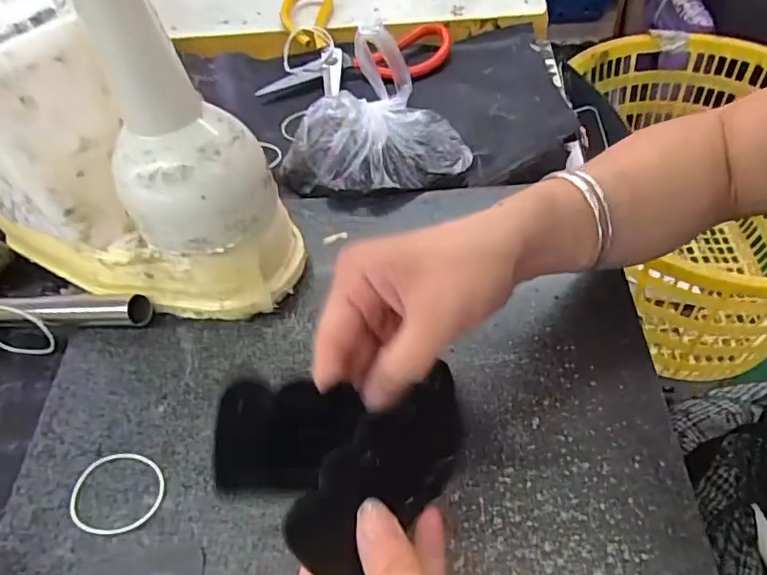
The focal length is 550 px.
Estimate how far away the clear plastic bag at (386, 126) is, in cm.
45.5
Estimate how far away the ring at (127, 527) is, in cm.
32.8
